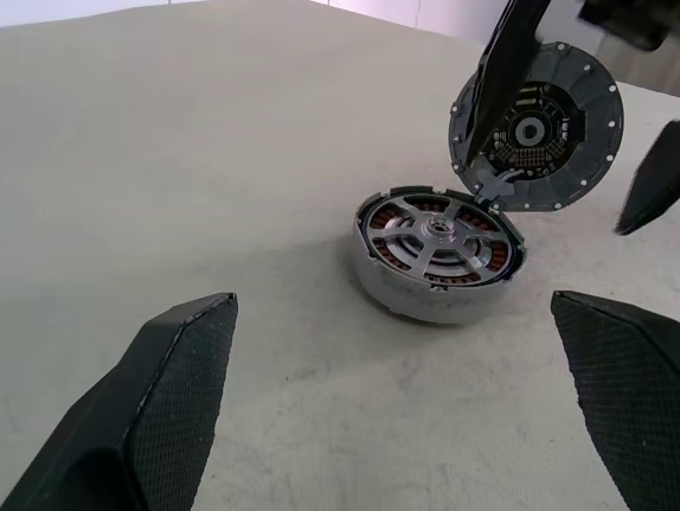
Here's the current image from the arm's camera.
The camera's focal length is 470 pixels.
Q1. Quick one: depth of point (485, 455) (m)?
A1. about 0.19 m

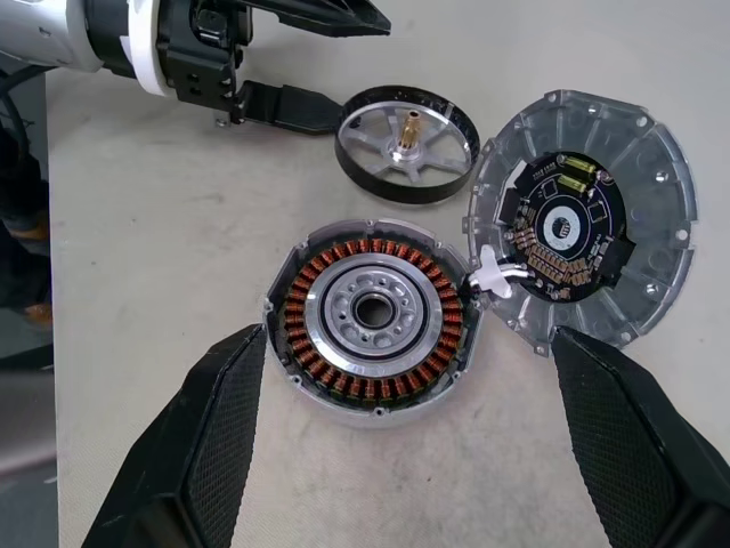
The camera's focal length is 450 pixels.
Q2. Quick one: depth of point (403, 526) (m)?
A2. about 0.17 m

